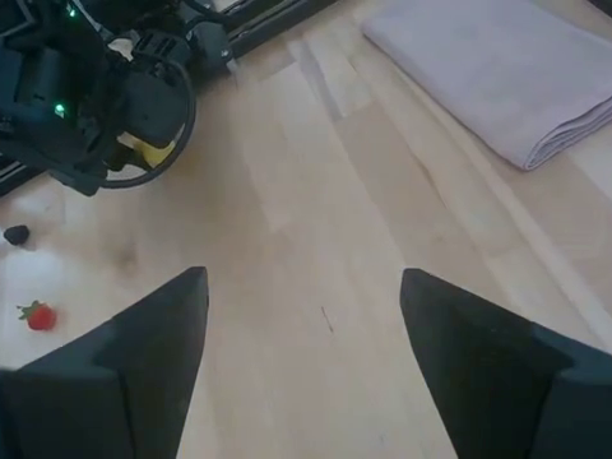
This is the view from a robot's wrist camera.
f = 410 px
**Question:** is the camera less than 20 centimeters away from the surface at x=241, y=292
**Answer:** no

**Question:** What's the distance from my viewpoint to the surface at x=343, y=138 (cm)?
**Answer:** 39.9

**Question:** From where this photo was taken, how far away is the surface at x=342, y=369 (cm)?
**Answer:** 30.9

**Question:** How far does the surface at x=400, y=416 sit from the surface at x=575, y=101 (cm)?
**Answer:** 26.3

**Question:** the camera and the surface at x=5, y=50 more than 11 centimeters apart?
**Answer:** yes

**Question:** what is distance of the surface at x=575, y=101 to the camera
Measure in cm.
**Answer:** 32.6

